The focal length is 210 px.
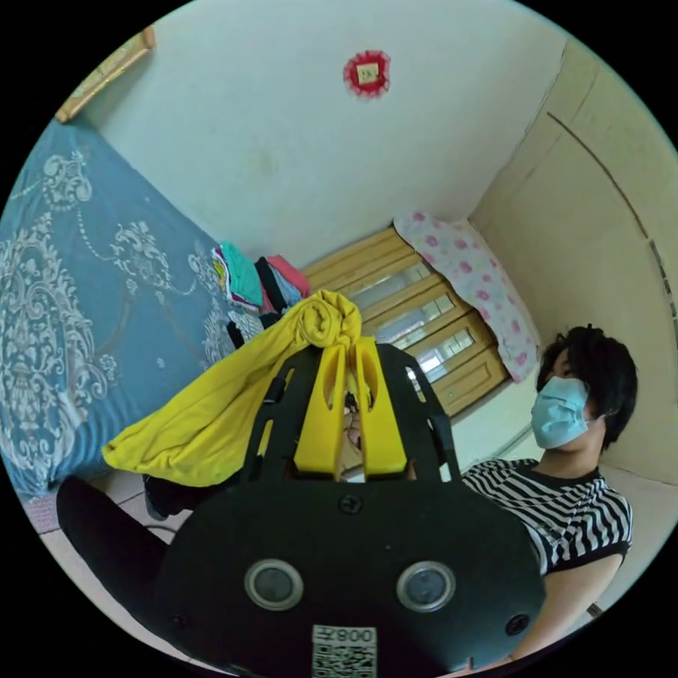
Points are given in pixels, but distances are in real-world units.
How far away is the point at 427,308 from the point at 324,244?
5.291ft

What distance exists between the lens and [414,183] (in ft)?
7.073

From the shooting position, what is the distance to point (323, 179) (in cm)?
165.8

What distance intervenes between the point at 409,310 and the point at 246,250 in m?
2.117

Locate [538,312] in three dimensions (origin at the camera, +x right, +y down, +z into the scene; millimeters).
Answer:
(3061, -432, 2331)

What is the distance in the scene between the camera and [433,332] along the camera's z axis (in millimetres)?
2631

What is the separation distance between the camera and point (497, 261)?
2.810 m

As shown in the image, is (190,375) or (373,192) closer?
(190,375)

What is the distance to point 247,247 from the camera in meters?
1.990

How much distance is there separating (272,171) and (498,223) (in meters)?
3.268

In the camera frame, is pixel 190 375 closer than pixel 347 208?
Yes

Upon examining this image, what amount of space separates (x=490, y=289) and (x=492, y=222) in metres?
1.196

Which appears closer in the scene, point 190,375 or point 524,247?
point 190,375

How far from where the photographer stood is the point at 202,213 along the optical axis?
133.1 centimetres

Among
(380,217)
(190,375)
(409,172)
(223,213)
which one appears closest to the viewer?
(190,375)

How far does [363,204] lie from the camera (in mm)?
2217

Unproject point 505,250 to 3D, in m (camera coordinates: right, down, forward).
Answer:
(2.644, -1.454, 2.559)

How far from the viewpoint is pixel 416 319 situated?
8.815ft

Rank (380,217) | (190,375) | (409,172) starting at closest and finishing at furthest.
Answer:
(190,375)
(409,172)
(380,217)

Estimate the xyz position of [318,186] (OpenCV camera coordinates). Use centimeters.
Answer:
(-21.0, -144.9, 170.6)

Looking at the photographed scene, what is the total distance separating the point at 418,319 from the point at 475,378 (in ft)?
3.709

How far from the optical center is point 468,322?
102.09 inches

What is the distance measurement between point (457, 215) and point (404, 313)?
2.509 metres
